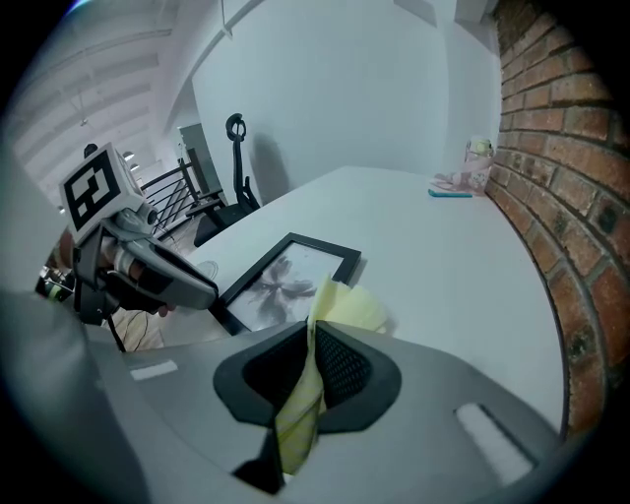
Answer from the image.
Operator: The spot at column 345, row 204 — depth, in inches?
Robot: 12.4 in
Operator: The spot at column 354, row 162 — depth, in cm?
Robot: 74.0 cm
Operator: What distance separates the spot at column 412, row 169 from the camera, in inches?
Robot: 22.5 in
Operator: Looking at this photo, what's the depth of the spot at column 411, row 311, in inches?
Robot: 4.9 in
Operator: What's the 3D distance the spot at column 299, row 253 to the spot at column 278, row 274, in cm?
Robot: 4.2 cm
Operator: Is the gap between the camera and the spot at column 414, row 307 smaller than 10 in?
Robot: Yes
